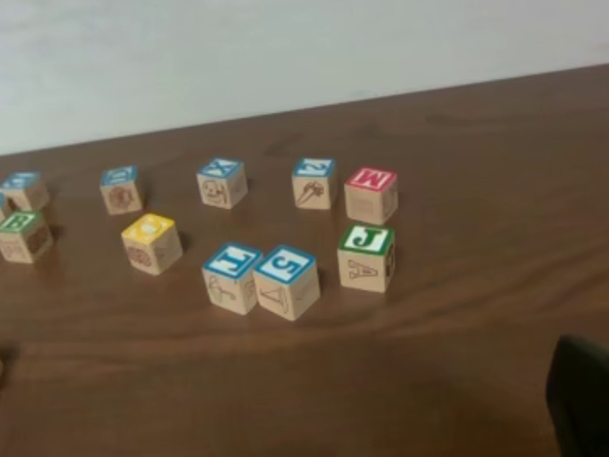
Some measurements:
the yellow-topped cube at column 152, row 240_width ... 39 millimeters
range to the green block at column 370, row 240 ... 343 millimeters
